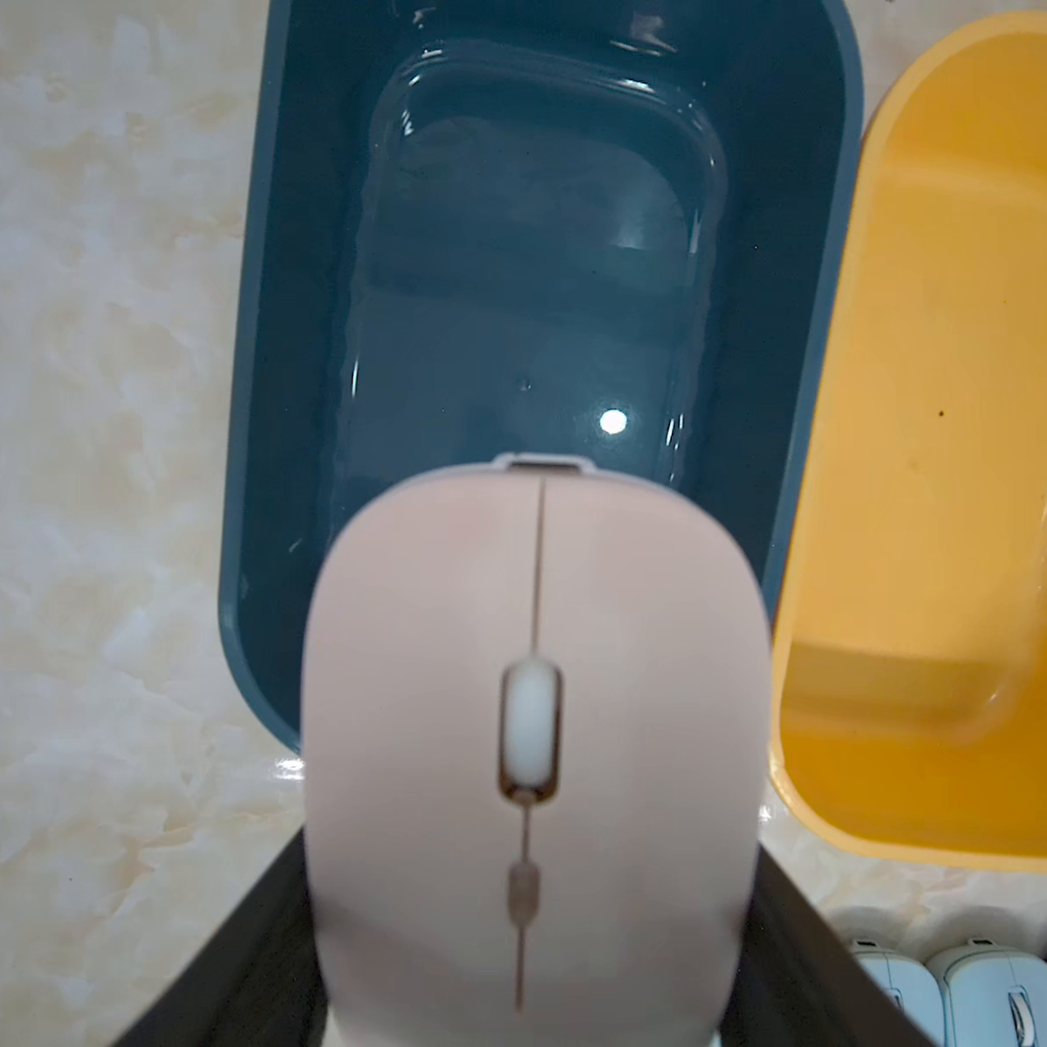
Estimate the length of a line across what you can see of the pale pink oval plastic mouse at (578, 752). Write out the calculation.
Real size ≈ 5.3 cm
Endpoints: (304, 752), (766, 752)
Apparent size = 766 − 304 = 462 px
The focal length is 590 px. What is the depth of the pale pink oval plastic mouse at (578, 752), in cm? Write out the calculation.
Distance = focal length × real size / apparent size = 590 × 5.3 / 462 = 6.8 cm
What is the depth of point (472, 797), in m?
0.066
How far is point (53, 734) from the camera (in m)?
0.235
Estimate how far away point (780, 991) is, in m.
0.066
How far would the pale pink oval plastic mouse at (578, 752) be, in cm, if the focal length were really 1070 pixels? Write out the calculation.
Distance = focal length × real size / apparent size = 1070 × 5.3 / 462 = 12.3 cm
